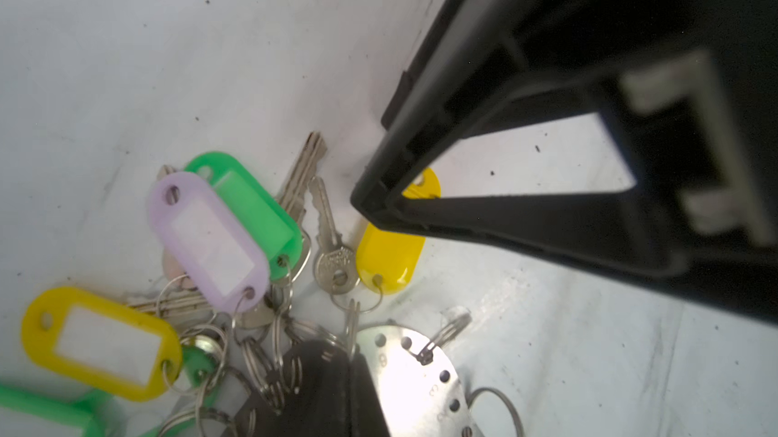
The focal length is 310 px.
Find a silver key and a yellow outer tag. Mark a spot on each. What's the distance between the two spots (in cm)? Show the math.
Silver key: pixel (336, 276), depth ≈ 10.9 cm
Yellow outer tag: pixel (63, 302), depth ≈ 9.0 cm
Gap across the image ≈ 8.0 cm
Depth gap = 10.9 − 9.0 = 1.9 cm
Straight-line distance = √(gap across the image² + depth gap²) = √(8.0² + 1.9²) = 8.2 cm
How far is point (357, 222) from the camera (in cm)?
11.4
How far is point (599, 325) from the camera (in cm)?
12.5
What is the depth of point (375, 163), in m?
0.072
